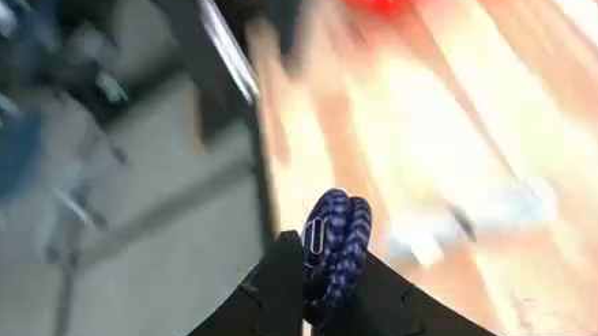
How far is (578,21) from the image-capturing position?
1.085 feet

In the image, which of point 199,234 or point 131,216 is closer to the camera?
point 199,234

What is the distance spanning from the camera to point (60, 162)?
9.234 feet

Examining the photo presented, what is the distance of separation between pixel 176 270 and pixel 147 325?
0.241 m

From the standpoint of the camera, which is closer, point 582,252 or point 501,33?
point 582,252

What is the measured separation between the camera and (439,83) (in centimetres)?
37.2

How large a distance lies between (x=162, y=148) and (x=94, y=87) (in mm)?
1663

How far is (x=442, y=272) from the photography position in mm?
293

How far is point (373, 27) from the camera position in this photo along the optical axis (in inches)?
17.72

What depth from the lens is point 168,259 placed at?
5.913 feet

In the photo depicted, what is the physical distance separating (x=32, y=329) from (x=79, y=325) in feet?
1.435

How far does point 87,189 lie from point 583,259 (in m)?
2.596

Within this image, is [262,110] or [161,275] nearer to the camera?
[262,110]

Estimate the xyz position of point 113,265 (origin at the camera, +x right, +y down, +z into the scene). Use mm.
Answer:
(-857, 453, 1996)

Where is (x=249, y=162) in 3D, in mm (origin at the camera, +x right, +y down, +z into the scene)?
(-51, -5, 457)

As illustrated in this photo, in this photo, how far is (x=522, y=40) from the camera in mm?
348

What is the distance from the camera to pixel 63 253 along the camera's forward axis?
2.294 metres

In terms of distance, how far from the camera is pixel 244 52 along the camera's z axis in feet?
1.851

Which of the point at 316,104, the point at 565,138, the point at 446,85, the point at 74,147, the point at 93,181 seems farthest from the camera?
the point at 74,147

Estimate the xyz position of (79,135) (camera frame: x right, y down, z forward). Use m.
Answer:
(-1.444, -0.215, 2.853)

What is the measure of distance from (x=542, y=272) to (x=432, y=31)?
9.13 inches

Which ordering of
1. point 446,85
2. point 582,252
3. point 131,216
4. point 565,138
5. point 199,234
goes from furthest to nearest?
point 131,216 > point 199,234 > point 446,85 > point 565,138 > point 582,252

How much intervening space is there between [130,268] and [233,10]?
164.6 cm
